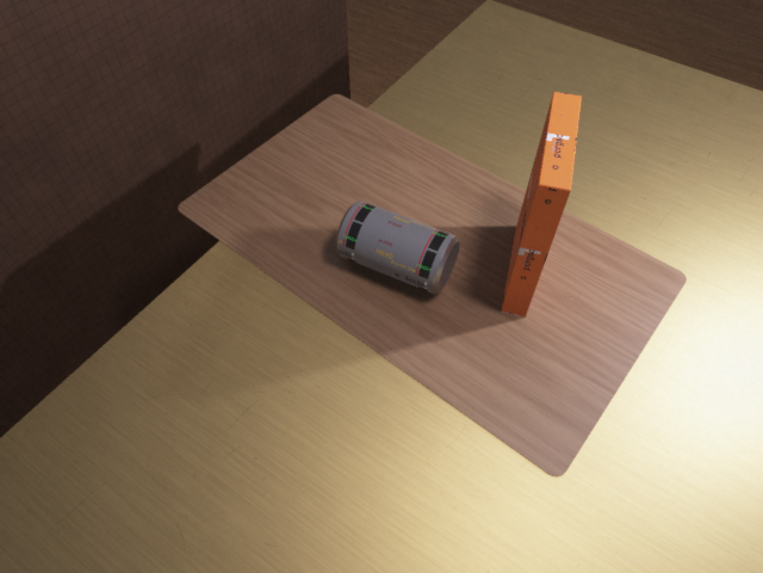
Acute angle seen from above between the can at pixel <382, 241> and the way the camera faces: 63 deg
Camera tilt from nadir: 36 deg
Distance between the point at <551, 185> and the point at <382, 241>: 196 millimetres
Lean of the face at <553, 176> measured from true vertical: 90 deg
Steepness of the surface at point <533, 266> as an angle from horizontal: 90 deg
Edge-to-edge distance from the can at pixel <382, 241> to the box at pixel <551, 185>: 58 millimetres
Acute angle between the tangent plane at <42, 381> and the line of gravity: 0 deg
